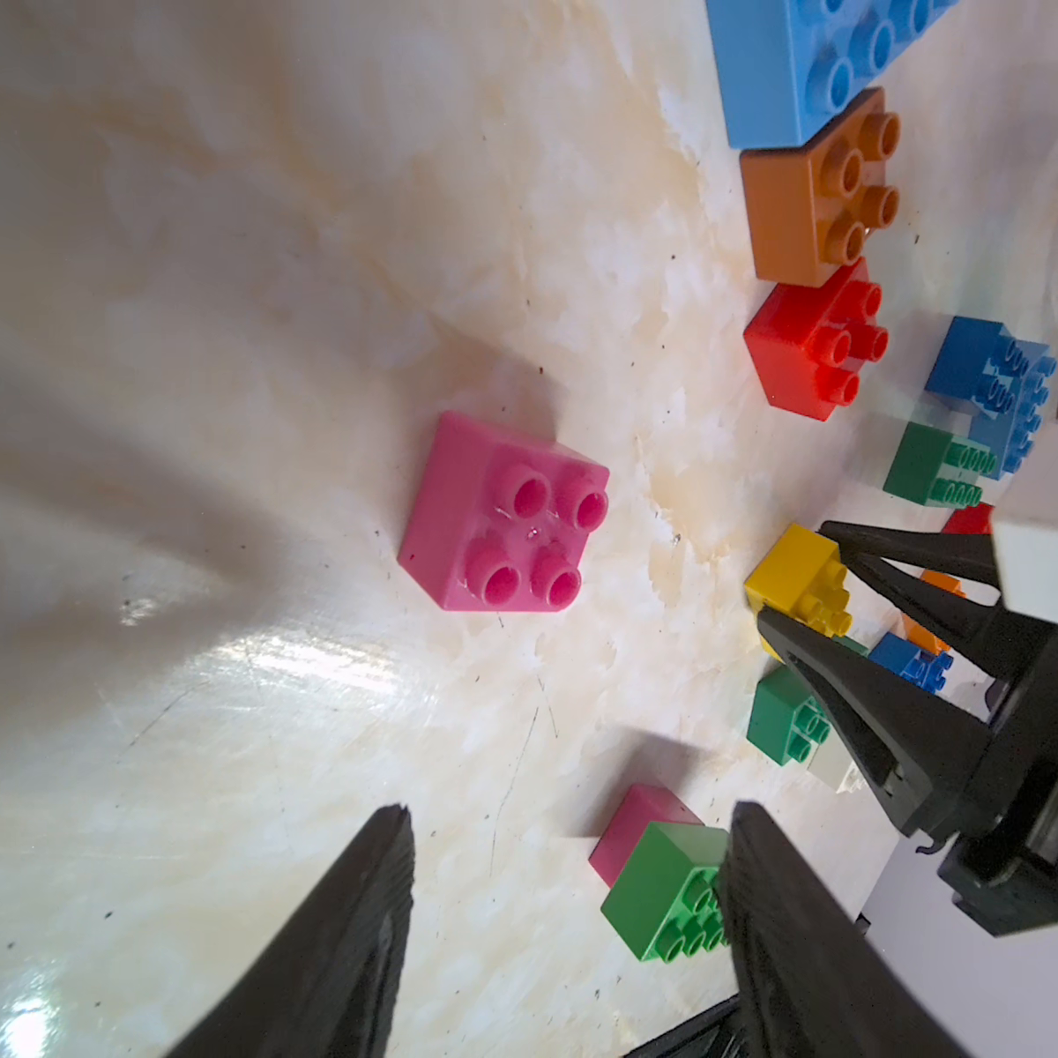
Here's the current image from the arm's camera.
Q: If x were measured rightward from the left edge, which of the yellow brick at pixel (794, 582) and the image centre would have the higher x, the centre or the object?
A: the object
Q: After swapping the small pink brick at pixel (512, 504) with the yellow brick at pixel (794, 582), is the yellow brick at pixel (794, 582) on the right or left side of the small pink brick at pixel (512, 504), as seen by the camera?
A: left
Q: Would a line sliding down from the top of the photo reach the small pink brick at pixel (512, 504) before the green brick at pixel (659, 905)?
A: yes
